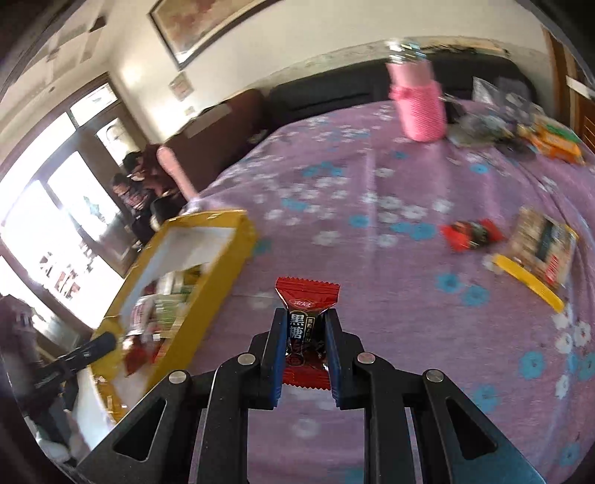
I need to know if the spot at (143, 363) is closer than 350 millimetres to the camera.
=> Yes
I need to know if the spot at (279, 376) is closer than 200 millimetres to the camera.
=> Yes
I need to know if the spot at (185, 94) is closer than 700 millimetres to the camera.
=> No
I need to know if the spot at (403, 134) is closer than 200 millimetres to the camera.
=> No
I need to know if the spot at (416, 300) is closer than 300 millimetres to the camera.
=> Yes
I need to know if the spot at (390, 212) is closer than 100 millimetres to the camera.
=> No
